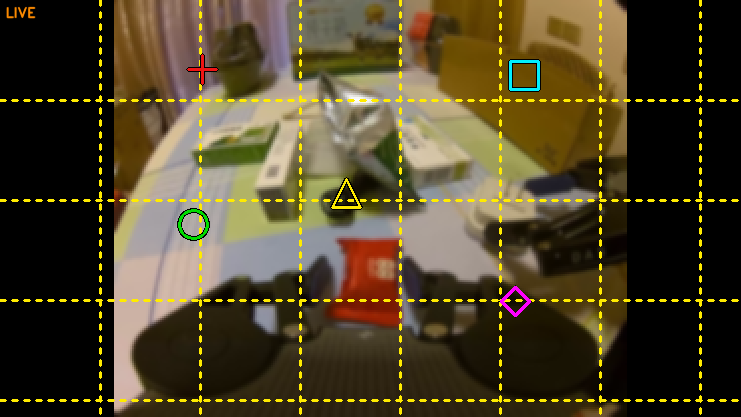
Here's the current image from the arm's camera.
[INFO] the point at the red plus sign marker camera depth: 39.9 inches
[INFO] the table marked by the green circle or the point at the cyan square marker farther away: The point at the cyan square marker
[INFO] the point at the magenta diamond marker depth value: 2.8 inches
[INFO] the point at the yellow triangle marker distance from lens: 8.1 inches
